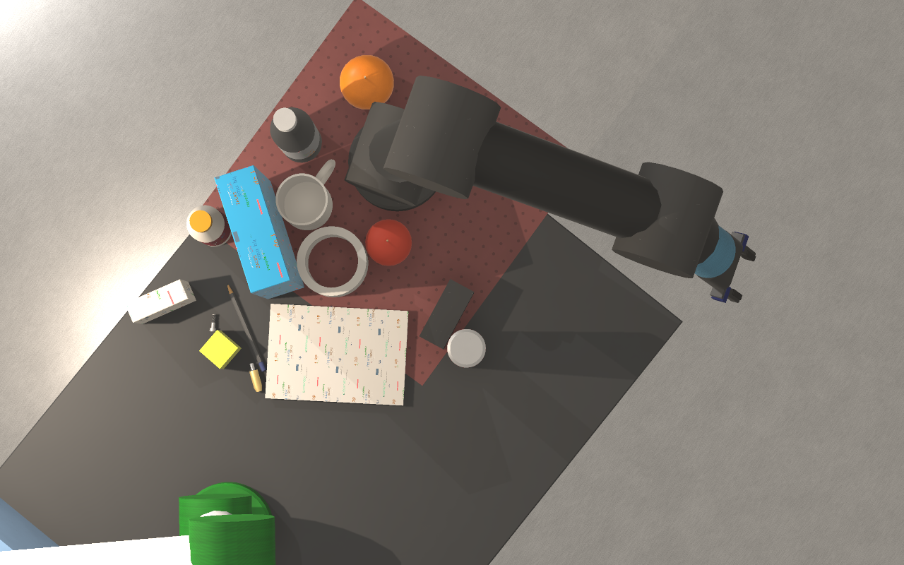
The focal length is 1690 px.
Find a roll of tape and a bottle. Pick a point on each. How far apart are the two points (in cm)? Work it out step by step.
Roll of tape: pixel (311, 244), depth ≈ 242.1 cm
Bottle: pixel (208, 226), depth ≈ 233.5 cm
Offset across the image ≈ 13.6 cm
Depth offset = 242.1 - 233.5 = 8.6 cm
Straight-line distance = sqrt(offset across the image^2 + depth offset^2) = sqrt(13.6^2 + 8.6^2) = 16.1 cm
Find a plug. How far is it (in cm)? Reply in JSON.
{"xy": [256, 378], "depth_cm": 244.5}
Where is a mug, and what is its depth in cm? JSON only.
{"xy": [306, 198], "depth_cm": 246.5}
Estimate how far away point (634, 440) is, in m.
3.366
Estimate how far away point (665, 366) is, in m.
3.373
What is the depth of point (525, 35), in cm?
340.9
